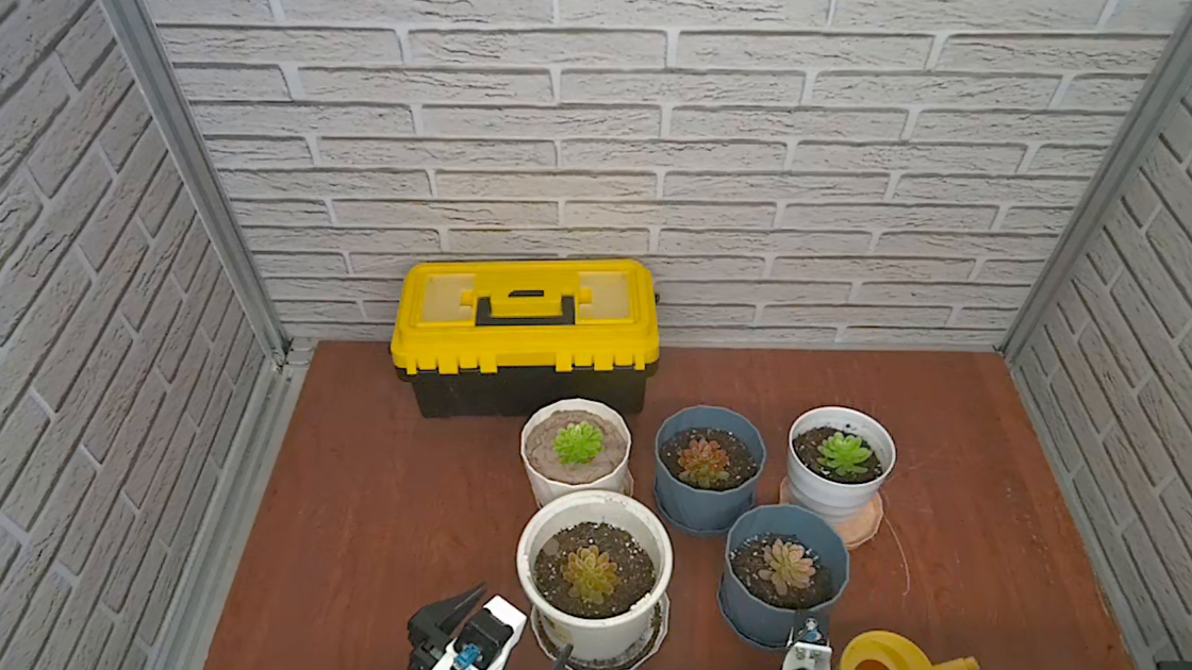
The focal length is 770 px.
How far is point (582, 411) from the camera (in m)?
1.002
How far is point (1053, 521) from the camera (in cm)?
103.3
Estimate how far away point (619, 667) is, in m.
0.897
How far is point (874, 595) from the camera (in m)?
0.964
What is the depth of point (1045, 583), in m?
0.977
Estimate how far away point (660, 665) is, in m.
0.904
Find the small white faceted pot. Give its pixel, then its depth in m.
(567, 446), 0.949 m
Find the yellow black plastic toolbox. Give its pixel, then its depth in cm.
(500, 348), 101.8 cm
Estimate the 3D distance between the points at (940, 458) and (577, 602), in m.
0.587
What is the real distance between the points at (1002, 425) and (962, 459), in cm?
9.9
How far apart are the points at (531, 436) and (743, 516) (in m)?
0.285
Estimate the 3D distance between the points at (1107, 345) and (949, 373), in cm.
22.1
